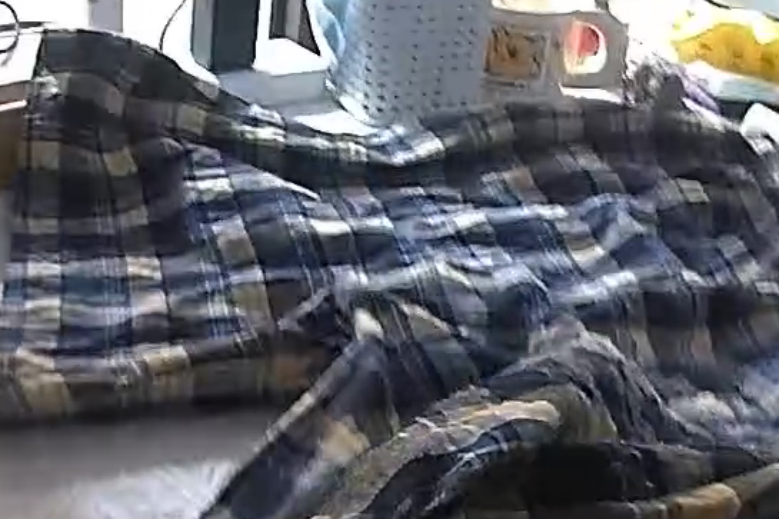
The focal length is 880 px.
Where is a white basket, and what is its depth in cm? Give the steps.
Pixel: (415, 30)
Opposite edges: (341, 29), (485, 42)
Apparent size = √((485 - 341)² + (42 - 29)²) = 145 px
Real size ≈ 10.2 cm
Distance from the camera = focal length · real size / apparent size = 880 · 10.2 / 145 = 61.9 cm
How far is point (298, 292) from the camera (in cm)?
39.1
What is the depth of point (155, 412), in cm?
33.2
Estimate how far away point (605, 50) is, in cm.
68.7
